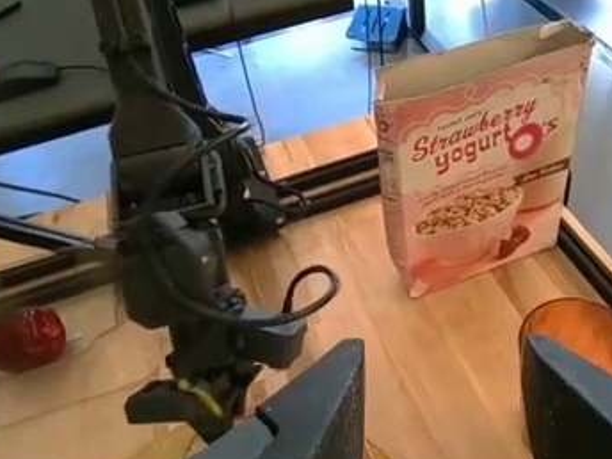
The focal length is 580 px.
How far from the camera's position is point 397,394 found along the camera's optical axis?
23.37 inches

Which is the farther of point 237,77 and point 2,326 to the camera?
point 237,77

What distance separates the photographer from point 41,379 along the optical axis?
0.693 metres

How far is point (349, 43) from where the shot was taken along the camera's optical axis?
9.448ft

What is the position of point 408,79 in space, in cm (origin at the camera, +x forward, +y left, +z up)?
(51.7, -9.3, 13.4)

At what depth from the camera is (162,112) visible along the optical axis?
1.576ft

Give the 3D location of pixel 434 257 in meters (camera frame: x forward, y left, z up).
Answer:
(0.641, -0.147, -0.031)

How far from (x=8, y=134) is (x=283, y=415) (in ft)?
3.415

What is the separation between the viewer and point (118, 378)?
2.218 feet

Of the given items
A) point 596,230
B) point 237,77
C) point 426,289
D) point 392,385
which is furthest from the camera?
point 237,77

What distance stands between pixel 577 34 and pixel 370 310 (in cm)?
36.6

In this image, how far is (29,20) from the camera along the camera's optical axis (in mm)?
1257

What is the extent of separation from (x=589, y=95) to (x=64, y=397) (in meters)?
2.380

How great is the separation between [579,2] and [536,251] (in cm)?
280.8

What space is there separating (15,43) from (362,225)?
81.2 cm

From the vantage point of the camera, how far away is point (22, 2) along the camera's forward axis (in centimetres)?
133.1

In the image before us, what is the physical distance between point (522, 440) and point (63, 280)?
23.48 inches

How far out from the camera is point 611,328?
0.426m

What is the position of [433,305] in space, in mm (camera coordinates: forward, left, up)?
(665, -151, -89)

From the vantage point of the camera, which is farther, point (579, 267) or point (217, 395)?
point (579, 267)

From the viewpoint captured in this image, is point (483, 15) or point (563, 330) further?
point (483, 15)

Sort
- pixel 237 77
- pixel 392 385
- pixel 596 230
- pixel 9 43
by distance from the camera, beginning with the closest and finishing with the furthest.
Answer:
pixel 392 385 < pixel 9 43 < pixel 596 230 < pixel 237 77

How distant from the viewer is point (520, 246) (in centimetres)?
66.7
